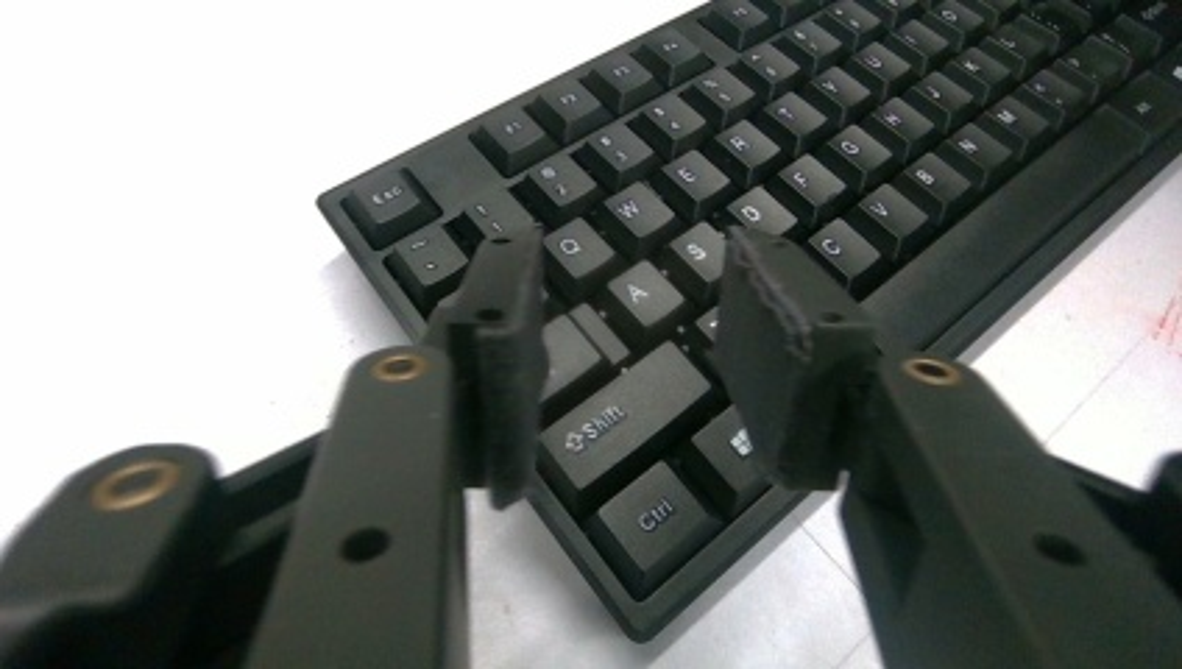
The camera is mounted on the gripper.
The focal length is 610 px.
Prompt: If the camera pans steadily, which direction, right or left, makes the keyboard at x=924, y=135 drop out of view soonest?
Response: left

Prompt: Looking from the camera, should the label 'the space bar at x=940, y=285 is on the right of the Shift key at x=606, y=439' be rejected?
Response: no

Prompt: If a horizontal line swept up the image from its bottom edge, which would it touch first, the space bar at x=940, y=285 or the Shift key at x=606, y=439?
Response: the Shift key

